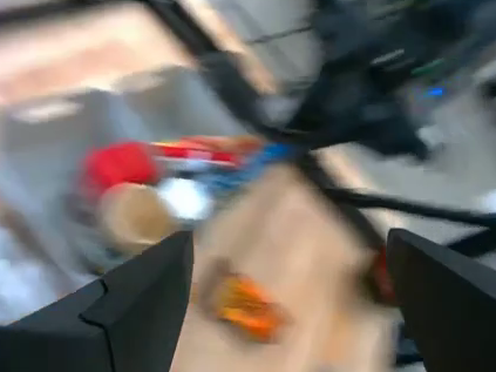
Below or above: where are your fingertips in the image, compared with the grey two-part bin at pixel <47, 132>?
Below
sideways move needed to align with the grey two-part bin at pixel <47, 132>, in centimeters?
Left by 23 centimeters
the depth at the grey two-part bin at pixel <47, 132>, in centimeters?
40 centimeters
